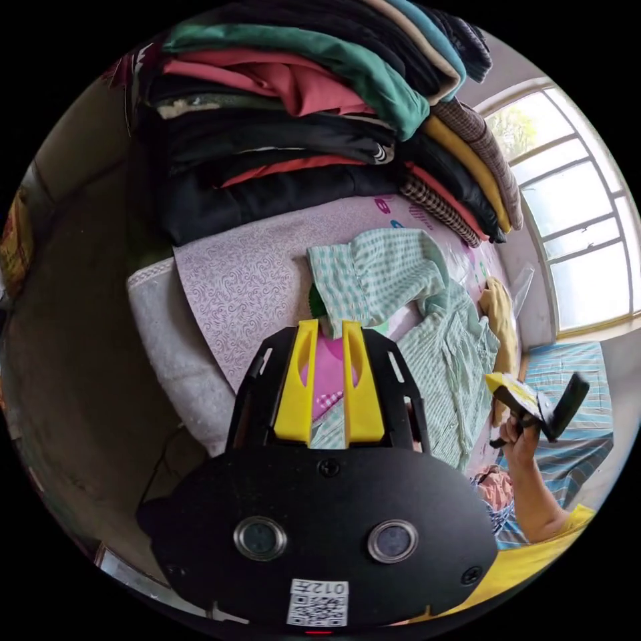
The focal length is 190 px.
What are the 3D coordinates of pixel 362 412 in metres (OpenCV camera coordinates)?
(0.016, 0.035, 0.070)

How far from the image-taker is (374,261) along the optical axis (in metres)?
0.344

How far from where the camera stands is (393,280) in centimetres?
35.9

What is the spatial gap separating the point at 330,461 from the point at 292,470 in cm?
1.2

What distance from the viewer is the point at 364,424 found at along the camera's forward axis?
0.213ft

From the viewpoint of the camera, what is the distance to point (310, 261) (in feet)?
0.912

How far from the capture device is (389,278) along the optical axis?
35.6 centimetres

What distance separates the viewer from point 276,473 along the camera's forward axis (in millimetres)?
45

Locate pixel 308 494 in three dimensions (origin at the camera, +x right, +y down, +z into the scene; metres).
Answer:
(-0.004, 0.047, 0.040)

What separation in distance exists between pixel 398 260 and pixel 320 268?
0.634 feet

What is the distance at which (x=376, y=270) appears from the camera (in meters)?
0.347

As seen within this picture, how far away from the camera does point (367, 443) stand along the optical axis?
6.1 cm

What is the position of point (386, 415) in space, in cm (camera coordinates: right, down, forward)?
(2.5, 3.6, 6.8)

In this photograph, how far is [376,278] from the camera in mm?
344

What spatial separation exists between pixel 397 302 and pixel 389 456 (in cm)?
32.2
